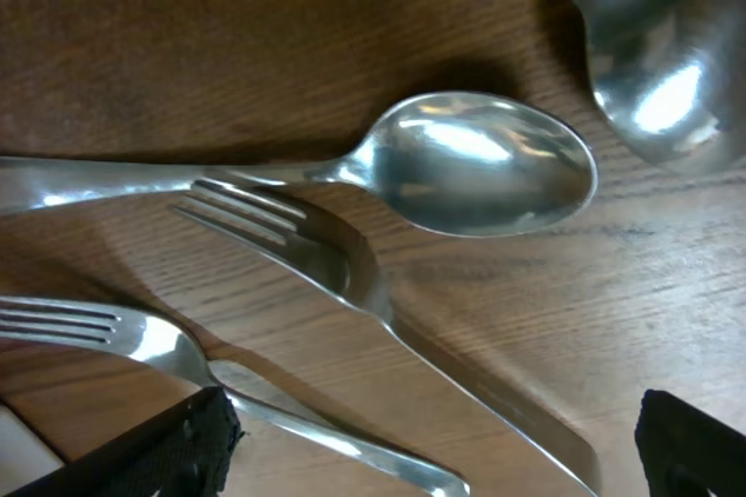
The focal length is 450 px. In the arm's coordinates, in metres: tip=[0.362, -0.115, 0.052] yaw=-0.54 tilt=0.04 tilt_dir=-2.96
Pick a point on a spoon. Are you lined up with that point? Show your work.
Spoon: pixel (687, 55)
Where the gripper would land: (439, 271)
Gap right in the picture ≈ 0.064 m
Gap up in the picture ≈ 0.066 m
Picture right, in the arm's axes = (cos(yaw), sin(yaw)) = (cos(-0.54), sin(-0.54)) = (0.858, -0.514)
Picture up, in the arm's axes = (-sin(yaw), cos(yaw)) = (0.514, 0.858)
Move = gap right · picture right + gap up · picture up = 0.064 · (0.858, -0.514) + 0.066 · (0.514, 0.858) = (0.089, 0.024) m
New position = tip + move = (0.362, -0.115) + (0.089, 0.024) = (0.451, -0.091) m
Length of the move = √(0.089² + 0.024²) = 0.092 m
Lined up (within 0.02 m)? 0.092 ≥ 0.02, so no
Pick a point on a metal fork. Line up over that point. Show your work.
Metal fork: pixel (119, 330)
Where the gripper would land: (439, 271)
Gap right in the picture ≈ -0.116 m
Gap up in the picture ≈ -0.025 m
Picture right, in the arm's axes = (cos(yaw), sin(yaw)) = (cos(-0.54), sin(-0.54)) = (0.858, -0.514)
Picture up, in the arm's axes = (-sin(yaw), cos(yaw)) = (0.514, 0.858)
Move = gap right · picture right + gap up · picture up = -0.116 · (0.858, -0.514) + (-0.025) · (0.514, 0.858) = (-0.112, 0.038) m
New position = tip + move = (0.362, -0.115) + (-0.112, 0.038) = (0.250, -0.077) m
Length of the move = √((-0.112)² + 0.038²) = 0.118 m
Lined up to begin with (within 0.02 m)? 0.118 ≥ 0.02, so no
